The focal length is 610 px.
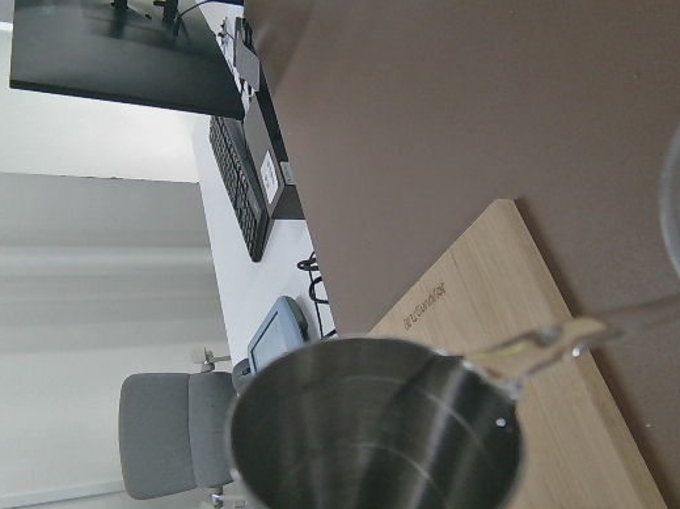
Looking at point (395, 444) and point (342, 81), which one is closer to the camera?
point (395, 444)

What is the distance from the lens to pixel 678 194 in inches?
5.97

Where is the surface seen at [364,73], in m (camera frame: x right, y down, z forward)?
(0.026, -0.190, 0.643)

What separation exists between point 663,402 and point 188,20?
38.19 inches

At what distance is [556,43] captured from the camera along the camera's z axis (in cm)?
41.6

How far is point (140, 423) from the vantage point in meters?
2.138

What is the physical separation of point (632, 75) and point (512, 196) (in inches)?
4.53

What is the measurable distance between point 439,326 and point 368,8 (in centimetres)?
34.6

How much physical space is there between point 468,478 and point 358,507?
0.046 m

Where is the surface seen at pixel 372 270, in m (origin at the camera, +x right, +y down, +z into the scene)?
(0.033, 0.016, 0.629)

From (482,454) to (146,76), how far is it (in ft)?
2.594

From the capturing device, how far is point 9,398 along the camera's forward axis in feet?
7.502

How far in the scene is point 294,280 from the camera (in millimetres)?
1051

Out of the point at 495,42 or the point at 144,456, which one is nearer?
the point at 495,42

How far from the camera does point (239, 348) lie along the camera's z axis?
1.332m

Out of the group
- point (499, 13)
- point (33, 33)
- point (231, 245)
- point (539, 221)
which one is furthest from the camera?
point (231, 245)

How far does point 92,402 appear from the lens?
2.419 meters

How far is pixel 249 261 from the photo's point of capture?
127.0 centimetres

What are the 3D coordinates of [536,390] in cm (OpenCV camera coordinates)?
(12.9, 9.0, 40.8)

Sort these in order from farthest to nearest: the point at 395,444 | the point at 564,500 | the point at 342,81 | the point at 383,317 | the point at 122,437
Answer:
the point at 122,437, the point at 342,81, the point at 383,317, the point at 564,500, the point at 395,444

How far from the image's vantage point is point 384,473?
232 millimetres

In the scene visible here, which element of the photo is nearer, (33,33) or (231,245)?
(33,33)

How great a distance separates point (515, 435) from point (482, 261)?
0.880ft
